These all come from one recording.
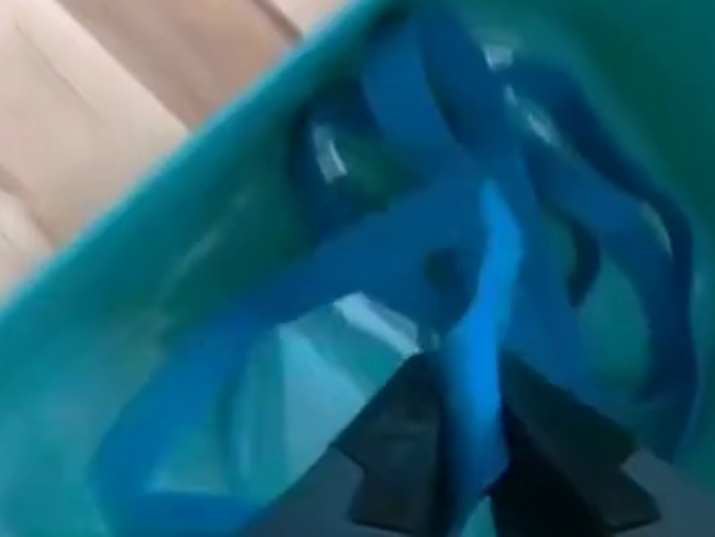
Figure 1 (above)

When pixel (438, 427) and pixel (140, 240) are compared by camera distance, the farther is pixel (140, 240).
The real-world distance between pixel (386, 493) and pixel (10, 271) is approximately 186 millimetres.
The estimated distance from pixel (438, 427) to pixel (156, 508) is 176 millimetres.
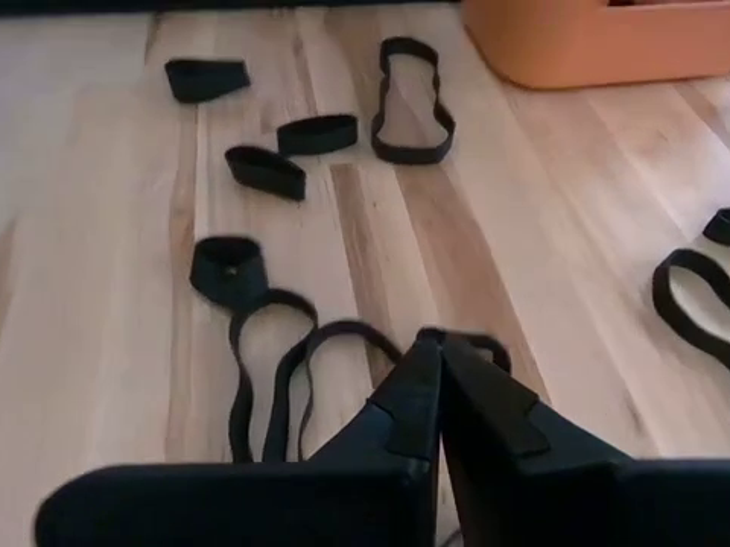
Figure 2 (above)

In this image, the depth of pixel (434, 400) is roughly 74 millimetres.
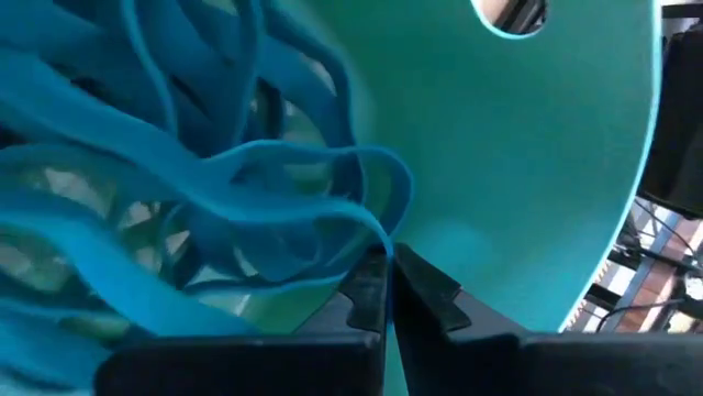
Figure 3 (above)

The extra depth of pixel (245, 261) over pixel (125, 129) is 45 millimetres.
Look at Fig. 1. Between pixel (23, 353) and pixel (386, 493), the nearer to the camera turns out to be pixel (386, 493).
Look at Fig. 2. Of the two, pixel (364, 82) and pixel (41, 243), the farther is pixel (364, 82).
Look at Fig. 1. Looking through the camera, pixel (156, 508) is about 231 millimetres away.
